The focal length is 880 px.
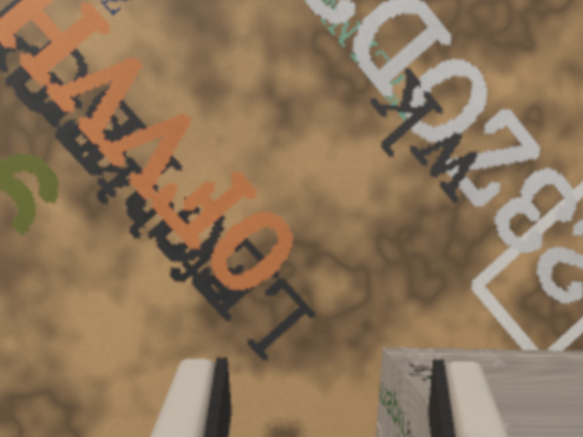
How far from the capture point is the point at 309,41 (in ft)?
0.612

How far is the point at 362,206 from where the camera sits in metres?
0.194

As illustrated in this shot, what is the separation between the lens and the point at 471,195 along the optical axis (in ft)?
0.645

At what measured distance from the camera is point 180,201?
18.8 centimetres

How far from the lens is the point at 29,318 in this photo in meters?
0.188

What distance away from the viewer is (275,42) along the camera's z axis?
0.186 meters

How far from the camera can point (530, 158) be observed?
19.7cm

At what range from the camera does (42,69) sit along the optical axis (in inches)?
7.10
